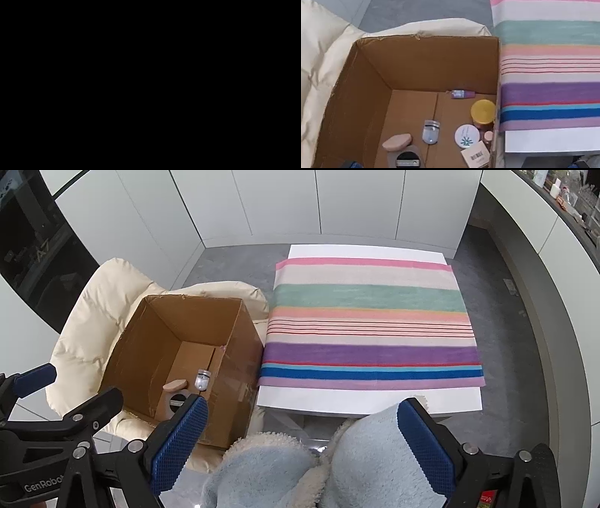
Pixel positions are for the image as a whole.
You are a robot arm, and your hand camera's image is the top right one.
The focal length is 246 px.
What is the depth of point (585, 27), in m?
0.596
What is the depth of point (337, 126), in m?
0.428
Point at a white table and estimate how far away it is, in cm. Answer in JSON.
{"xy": [577, 143], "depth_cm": 47.7}
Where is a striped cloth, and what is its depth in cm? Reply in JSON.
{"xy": [589, 60], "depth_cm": 55.4}
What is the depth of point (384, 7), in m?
1.410
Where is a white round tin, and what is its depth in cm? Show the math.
Pixel: (467, 136)
Endpoints: (455, 141), (478, 130)
Apparent span = sqrt((478 - 455)^2 + (141 - 130)^2) = 25 px
Actual span: about 5.4 cm
Distance from the camera = focal length * actual span / apparent span = 246 * 5.4 / 25 = 53.1 cm
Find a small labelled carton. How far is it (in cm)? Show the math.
Pixel: (476, 158)
Endpoints: (470, 145), (483, 167)
Apparent span = sqrt((483 - 470)^2 + (167 - 145)^2) = 26 px
Actual span: about 5.4 cm
Distance from the camera = focal length * actual span / apparent span = 246 * 5.4 / 26 = 51.1 cm
